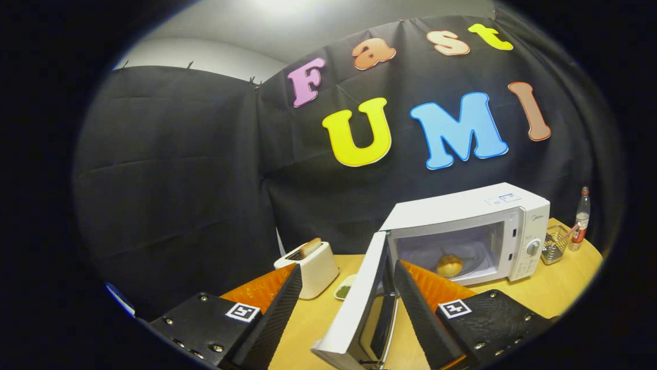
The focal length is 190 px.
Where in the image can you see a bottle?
[580, 218]

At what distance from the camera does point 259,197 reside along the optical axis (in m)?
0.968

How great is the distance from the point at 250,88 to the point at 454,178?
1.271 m

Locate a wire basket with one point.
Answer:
[554,247]

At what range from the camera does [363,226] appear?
810 mm

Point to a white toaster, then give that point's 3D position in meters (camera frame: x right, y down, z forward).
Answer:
(311, 267), at (-0.056, 0.280, 0.513)

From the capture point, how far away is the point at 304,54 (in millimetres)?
953

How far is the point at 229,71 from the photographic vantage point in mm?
1192

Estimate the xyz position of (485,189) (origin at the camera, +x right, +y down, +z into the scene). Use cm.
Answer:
(47.7, 1.2, 43.2)

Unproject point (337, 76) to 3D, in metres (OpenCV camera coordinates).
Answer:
(0.032, -0.634, 0.814)

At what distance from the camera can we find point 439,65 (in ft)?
1.772

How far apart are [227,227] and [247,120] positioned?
0.676 metres

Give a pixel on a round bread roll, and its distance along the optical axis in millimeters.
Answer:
(449,265), 349 millimeters

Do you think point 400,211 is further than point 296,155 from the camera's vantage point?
No

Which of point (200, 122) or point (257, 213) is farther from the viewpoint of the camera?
point (257, 213)

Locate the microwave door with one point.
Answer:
(357, 307)

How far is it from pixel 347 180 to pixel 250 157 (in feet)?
1.796

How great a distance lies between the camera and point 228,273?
698mm

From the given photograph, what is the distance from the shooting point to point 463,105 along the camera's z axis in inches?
20.76

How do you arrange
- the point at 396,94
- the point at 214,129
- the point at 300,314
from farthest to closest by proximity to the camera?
the point at 214,129 → the point at 396,94 → the point at 300,314

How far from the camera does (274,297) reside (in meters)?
0.089

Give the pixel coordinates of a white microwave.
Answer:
(492, 212)

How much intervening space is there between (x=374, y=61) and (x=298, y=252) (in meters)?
0.984
